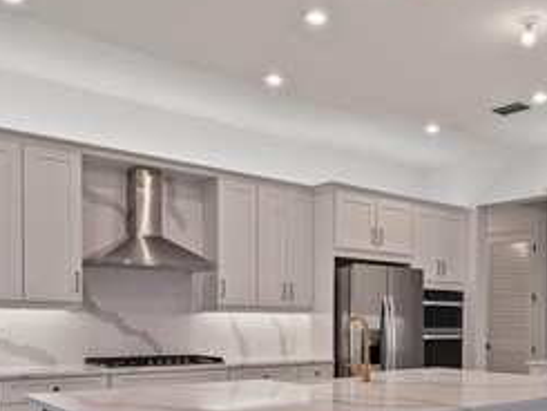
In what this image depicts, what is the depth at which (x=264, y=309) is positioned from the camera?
5.97 meters

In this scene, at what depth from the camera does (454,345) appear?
684 centimetres

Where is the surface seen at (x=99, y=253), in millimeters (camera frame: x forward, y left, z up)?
(5290, 1238, -373)

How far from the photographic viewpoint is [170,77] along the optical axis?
535 cm

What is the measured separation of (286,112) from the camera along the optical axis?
239 inches

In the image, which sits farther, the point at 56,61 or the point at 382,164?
the point at 382,164

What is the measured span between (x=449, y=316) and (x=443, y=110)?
2.41m

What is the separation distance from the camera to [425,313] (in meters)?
6.65

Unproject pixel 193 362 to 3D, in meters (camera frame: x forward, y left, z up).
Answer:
(5.39, 0.60, -1.23)

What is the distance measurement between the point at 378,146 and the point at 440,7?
132 inches

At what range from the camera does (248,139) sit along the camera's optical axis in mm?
6580

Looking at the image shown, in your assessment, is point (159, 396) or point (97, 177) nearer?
point (159, 396)

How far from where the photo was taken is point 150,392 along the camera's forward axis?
3.17 m

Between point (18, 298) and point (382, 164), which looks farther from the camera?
point (382, 164)

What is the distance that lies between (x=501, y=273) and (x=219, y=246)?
3680mm

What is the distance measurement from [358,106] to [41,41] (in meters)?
2.27

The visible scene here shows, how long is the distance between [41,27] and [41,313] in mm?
2001

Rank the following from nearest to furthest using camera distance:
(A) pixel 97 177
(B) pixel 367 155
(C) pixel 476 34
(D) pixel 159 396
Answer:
(D) pixel 159 396, (C) pixel 476 34, (A) pixel 97 177, (B) pixel 367 155

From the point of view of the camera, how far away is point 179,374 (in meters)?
5.16

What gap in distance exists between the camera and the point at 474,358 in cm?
695

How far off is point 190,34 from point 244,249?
214 centimetres

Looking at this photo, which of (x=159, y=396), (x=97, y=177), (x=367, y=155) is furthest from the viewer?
(x=367, y=155)

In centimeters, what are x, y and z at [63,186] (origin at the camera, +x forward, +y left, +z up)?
(511, 142, 11)
